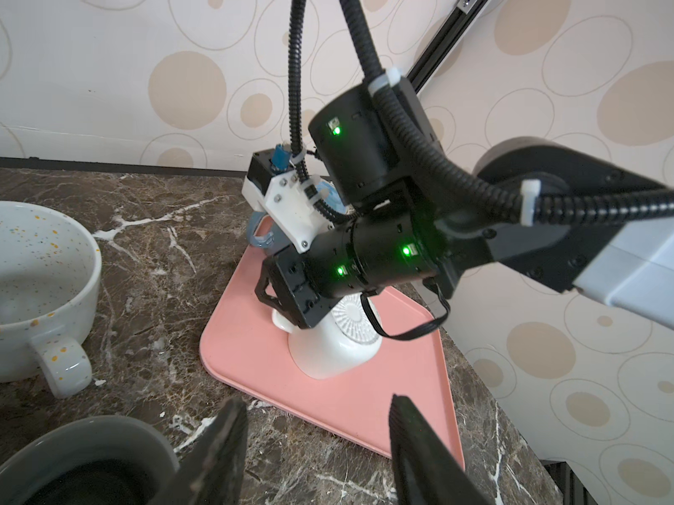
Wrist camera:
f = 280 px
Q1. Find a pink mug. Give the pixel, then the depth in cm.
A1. I'd need a view that shows the pink mug, and this one doesn't.

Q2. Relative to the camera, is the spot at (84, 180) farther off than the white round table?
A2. This photo doesn't show any white round table.

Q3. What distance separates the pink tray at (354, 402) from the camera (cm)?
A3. The range from the camera to the pink tray at (354, 402) is 35.9 cm.

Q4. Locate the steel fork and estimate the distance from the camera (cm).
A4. There isn't a steel fork in this view.

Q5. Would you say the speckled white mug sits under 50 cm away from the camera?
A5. yep

